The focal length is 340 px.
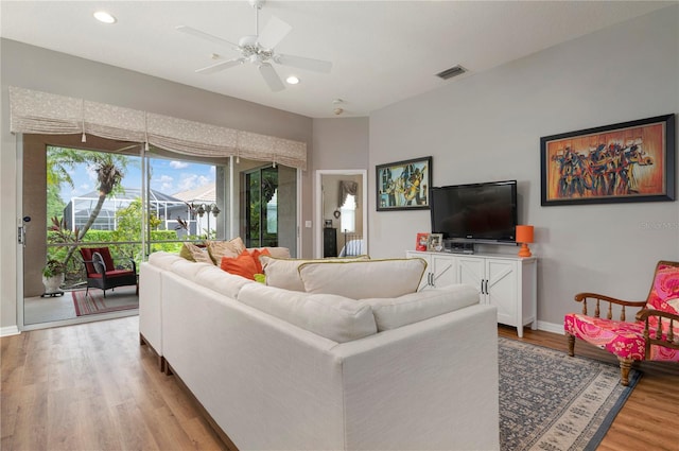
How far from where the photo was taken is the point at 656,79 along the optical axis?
297 cm

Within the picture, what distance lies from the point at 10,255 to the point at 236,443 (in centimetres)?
358

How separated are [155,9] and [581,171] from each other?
4199mm

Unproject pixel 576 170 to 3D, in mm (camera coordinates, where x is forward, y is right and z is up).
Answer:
(3385, 2351, 547)

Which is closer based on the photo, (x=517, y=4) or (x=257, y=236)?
(x=517, y=4)

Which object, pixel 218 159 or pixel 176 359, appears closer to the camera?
pixel 176 359

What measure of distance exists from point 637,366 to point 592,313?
2.51 feet

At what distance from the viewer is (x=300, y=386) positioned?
1091 mm

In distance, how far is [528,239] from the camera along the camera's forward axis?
351 centimetres

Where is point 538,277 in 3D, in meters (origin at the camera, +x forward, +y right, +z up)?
(3.69, 2.15, -0.56)

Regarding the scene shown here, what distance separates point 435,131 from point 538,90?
4.30 ft

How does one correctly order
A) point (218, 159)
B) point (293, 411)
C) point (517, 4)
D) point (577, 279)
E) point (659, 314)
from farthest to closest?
1. point (218, 159)
2. point (577, 279)
3. point (517, 4)
4. point (659, 314)
5. point (293, 411)

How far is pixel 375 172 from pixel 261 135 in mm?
1885

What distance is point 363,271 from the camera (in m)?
1.50

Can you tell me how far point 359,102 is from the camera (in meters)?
5.21

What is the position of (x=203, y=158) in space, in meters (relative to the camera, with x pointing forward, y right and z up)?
(4.89, -1.95, 0.96)

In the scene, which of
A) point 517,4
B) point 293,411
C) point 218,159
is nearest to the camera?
point 293,411

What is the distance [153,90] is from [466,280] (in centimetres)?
447

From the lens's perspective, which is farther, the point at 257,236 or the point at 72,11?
the point at 257,236

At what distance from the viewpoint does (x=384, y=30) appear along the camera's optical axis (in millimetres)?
3264

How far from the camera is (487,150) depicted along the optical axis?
162 inches

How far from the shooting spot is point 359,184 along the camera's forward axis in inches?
306

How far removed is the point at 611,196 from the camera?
316cm
